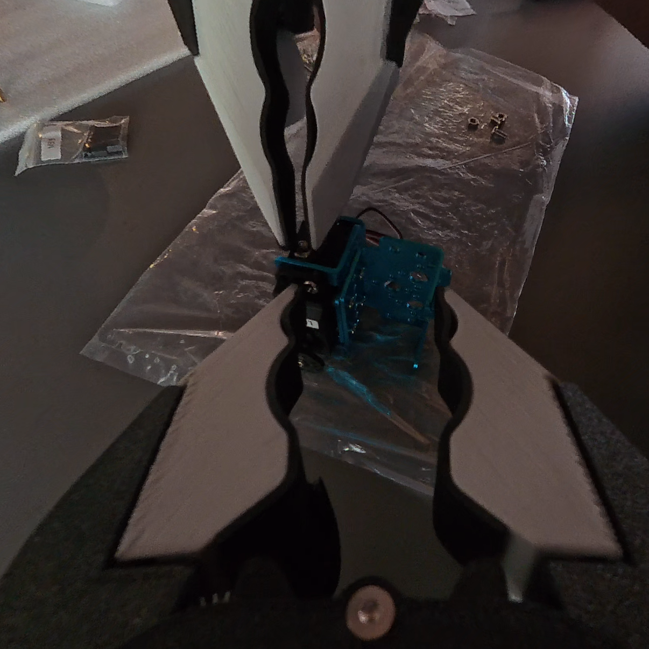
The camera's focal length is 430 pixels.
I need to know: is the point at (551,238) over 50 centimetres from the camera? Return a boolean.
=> false
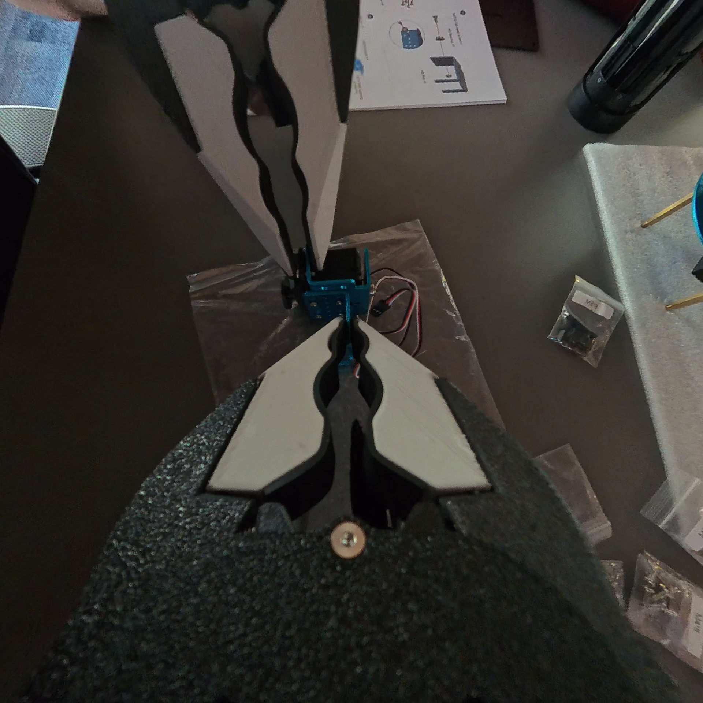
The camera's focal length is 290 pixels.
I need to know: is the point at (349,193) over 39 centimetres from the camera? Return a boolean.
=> false
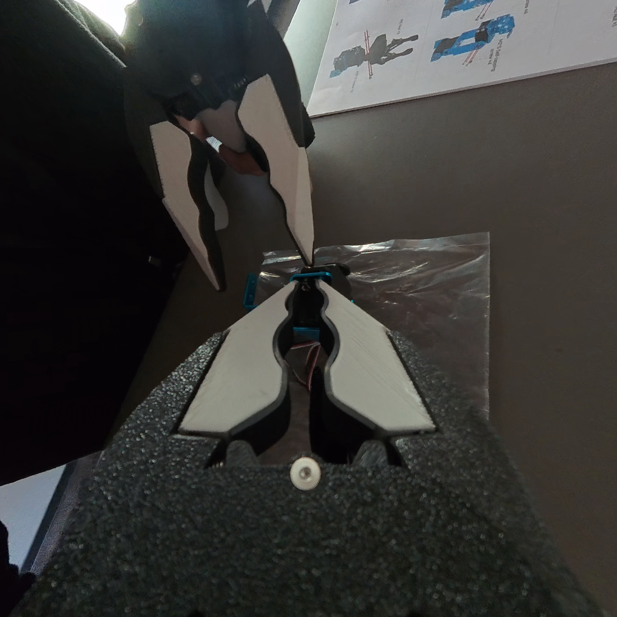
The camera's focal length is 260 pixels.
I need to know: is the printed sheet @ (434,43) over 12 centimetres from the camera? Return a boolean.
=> true
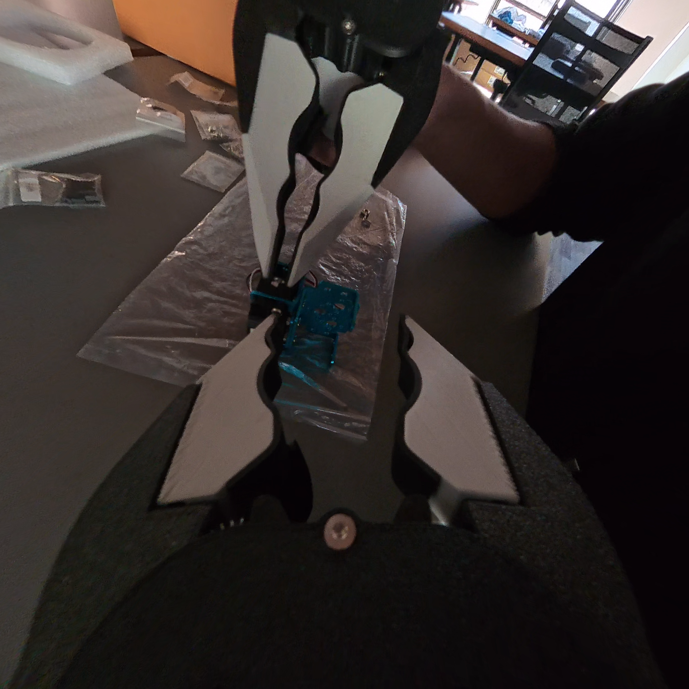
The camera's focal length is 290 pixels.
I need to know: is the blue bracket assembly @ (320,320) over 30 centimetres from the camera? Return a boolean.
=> false
